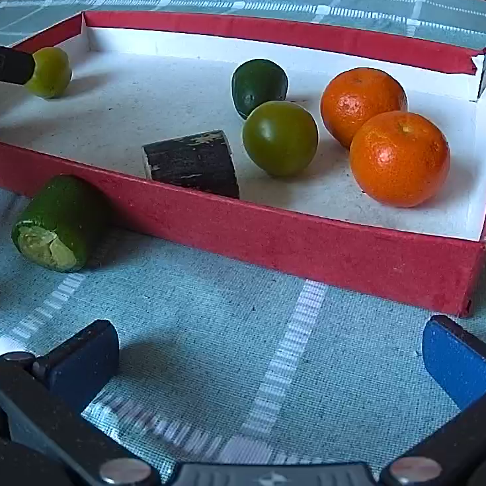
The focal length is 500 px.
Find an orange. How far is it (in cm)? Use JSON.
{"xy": [399, 156], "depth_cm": 19.9}
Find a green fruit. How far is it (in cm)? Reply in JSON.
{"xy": [278, 131], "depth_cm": 22.0}
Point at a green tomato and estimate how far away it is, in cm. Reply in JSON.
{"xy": [50, 78], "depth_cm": 29.6}
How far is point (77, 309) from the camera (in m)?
0.17
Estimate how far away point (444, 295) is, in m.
0.16
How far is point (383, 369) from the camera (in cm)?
15.1
